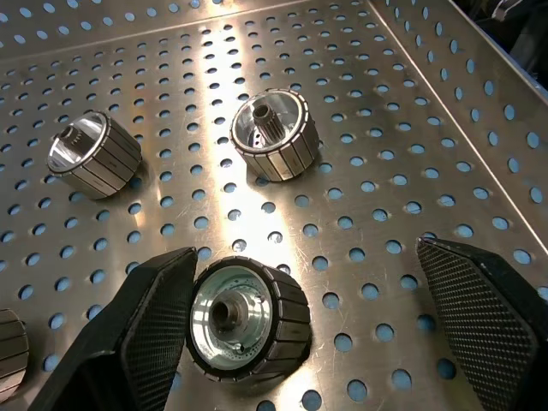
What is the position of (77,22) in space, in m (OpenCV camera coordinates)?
(-0.136, -0.129, 0.232)

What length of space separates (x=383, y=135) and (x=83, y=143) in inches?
5.53

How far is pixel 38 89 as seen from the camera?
0.738 ft

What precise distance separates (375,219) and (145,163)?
119 mm

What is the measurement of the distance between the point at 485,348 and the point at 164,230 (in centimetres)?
12.9

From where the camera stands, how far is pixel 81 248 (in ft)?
0.511

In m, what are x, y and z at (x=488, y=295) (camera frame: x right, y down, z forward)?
(0.046, 0.019, 0.072)

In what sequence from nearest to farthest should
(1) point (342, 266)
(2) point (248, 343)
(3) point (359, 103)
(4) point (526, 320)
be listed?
(4) point (526, 320), (2) point (248, 343), (1) point (342, 266), (3) point (359, 103)

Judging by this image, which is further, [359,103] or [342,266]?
[359,103]

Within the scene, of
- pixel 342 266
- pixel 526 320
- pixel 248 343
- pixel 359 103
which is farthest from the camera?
pixel 359 103

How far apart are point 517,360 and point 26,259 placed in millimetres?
188

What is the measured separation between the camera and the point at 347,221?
0.476ft

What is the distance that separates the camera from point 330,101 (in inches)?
7.25

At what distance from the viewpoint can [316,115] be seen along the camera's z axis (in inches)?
7.02

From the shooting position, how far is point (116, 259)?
0.150m

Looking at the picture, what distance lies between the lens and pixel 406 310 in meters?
0.123

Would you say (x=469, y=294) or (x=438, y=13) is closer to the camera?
(x=469, y=294)

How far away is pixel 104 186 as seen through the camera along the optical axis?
0.158m

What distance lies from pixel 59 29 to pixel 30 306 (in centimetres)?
19.5

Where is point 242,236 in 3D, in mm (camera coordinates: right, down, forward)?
(-13, 12, 148)

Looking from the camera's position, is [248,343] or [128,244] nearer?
[248,343]

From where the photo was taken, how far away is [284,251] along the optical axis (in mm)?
141

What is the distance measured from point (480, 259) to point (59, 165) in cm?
16.5
